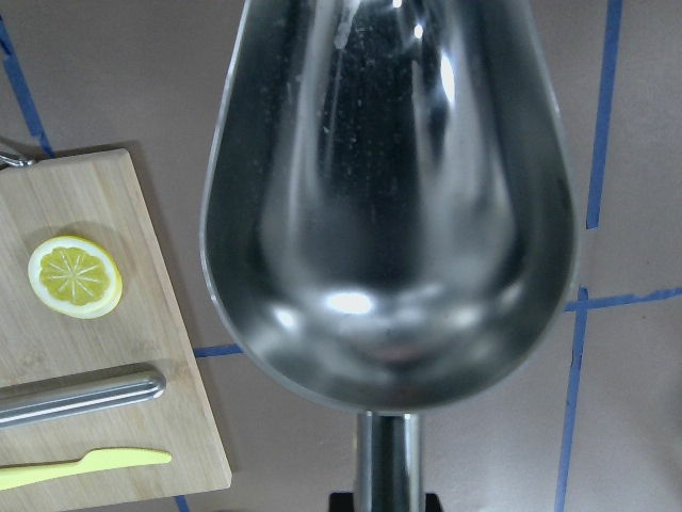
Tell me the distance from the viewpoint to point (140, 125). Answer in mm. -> 339
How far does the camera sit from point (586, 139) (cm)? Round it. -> 36
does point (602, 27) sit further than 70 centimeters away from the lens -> no
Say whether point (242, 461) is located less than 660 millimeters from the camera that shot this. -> yes
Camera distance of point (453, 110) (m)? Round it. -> 0.16
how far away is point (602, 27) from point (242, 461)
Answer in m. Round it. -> 0.47
